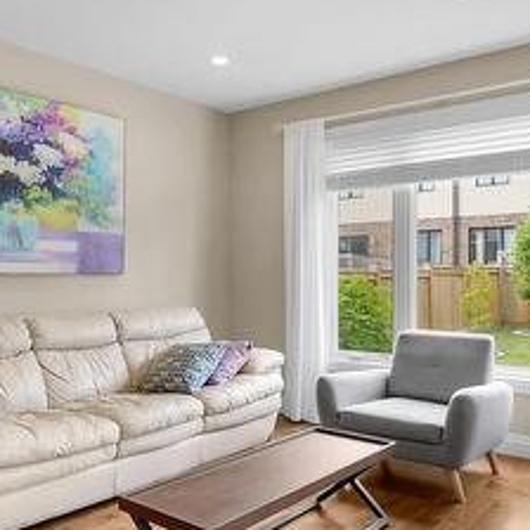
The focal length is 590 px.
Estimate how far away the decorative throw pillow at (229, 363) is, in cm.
385.9
